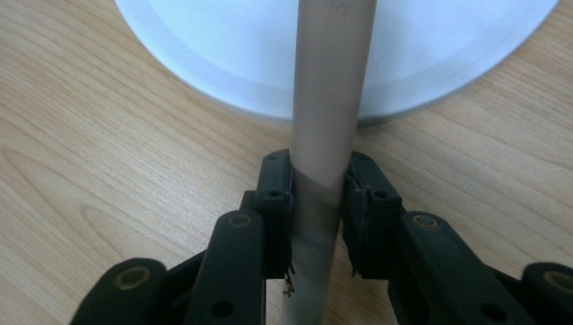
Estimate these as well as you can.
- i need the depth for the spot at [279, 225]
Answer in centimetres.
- 8 centimeters.
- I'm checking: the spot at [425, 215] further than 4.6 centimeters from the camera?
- Yes.
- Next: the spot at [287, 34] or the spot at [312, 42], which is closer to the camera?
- The spot at [312, 42].
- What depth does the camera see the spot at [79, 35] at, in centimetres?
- 14 centimeters.
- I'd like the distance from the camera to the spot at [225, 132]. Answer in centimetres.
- 13 centimeters.
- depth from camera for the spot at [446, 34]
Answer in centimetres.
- 11 centimeters.
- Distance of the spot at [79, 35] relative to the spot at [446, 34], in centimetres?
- 17 centimeters.
